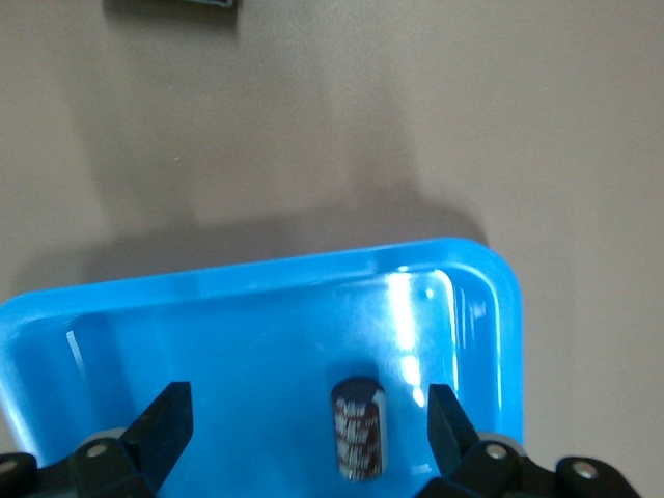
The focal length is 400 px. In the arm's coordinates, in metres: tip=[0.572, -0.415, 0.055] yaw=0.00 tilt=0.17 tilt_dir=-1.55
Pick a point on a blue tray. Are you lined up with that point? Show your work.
Blue tray: at (264, 336)
Spot straight below the gripper: (316, 337)
Offset right in the picture ~ -0.029 m
Offset up in the picture ~ 0.000 m
Picture right, in the arm's axes = (cos(yaw), sin(yaw)) = (cos(0.00), sin(0.00)) = (1.000, 0.000)
Picture up, in the arm's axes = (-sin(yaw), cos(yaw)) = (0.000, 1.000)
Move = offset right * picture right + offset up * picture up = -0.029 * (1.000, 0.000) + 0.000 * (0.000, 1.000) = (-0.029, 0.000) m
New position = tip + move = (0.572, -0.415) + (-0.029, 0.000) = (0.543, -0.415) m
Distance to move = sqrt((-0.029)**2 + 0.000**2) = 0.029 m
Lined up (within 0.02 m)? 0.029 >= 0.02, so no
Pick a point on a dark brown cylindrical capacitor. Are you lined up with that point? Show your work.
Dark brown cylindrical capacitor: at (358, 398)
Spot straight below the gripper: (316, 337)
Offset right in the picture ~ 0.022 m
Offset up in the picture ~ -0.026 m
Picture right, in the arm's axes = (cos(yaw), sin(yaw)) = (cos(0.00), sin(0.00)) = (1.000, 0.000)
Picture up, in the arm's axes = (-sin(yaw), cos(yaw)) = (0.000, 1.000)
Move = offset right * picture right + offset up * picture up = 0.022 * (1.000, 0.000) + (-0.026) * (0.000, 1.000) = (0.022, -0.026) m
New position = tip + move = (0.572, -0.415) + (0.022, -0.026) = (0.594, -0.441) m
Distance to move = sqrt(0.022**2 + (-0.026)**2) = 0.034 m
Lined up (within 0.02 m)? 0.034 >= 0.02, so no
